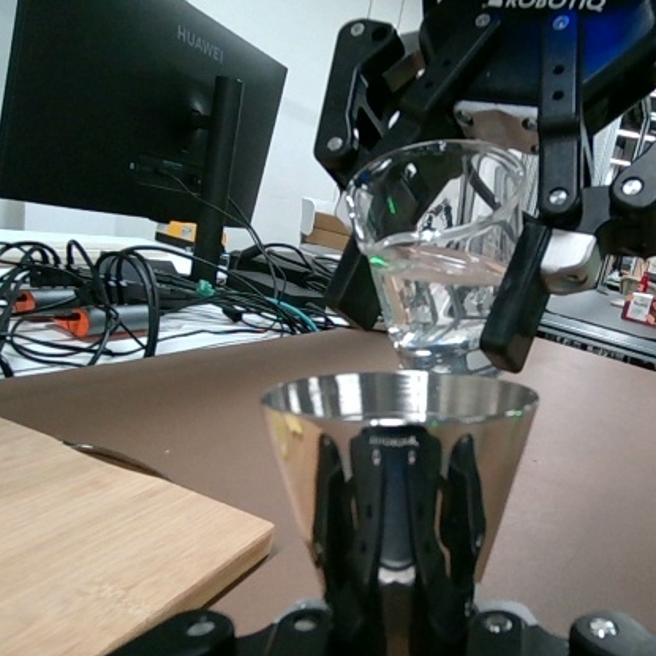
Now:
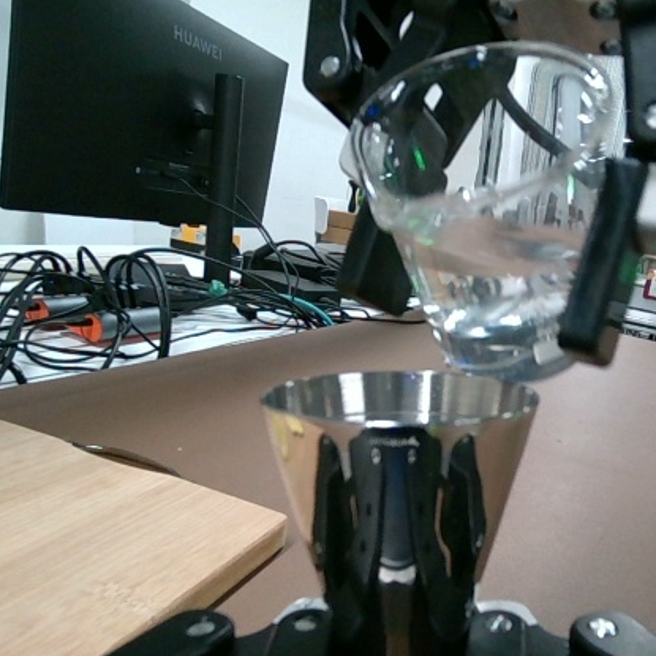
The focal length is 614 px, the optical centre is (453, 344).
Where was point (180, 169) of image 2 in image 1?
[174, 167]
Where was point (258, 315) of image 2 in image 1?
[244, 317]
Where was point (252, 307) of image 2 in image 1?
[238, 309]
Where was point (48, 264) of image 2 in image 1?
[37, 256]
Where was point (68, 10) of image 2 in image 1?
[74, 5]
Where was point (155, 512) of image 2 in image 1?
[147, 516]
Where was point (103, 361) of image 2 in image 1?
[90, 357]
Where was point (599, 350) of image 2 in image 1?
moved
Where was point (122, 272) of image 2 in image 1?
[112, 268]
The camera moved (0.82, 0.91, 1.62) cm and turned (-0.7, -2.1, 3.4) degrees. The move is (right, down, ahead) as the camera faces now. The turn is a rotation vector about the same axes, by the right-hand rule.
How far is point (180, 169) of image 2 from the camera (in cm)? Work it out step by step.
Same point in image 1: (174, 167)
Lens distortion: small
Corrected for the turn = (174, 167) rotated by (0.7, 2.1, -3.4) degrees = (190, 178)
Parallax in x = 190 - 180 = 10 px
Pixels from centre = 190 - 453 = -263 px
Depth = (focal length · move right - pixels from centre · move ahead) / parallax = (614 · 0.82 - (-263) · 1.62) / 10 = (503.48 - (-426.06)) / 10 = 929.54 / 10 = 93.0 cm
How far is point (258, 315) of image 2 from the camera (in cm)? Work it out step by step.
Same point in image 1: (244, 317)
Lens distortion: small
Corrected for the turn = (244, 317) rotated by (0.7, 2.1, -3.4) degrees = (267, 321)
Parallax in x = 267 - 258 = 9 px, too small to triangulate
Estimated depth ≈ 88.8 cm
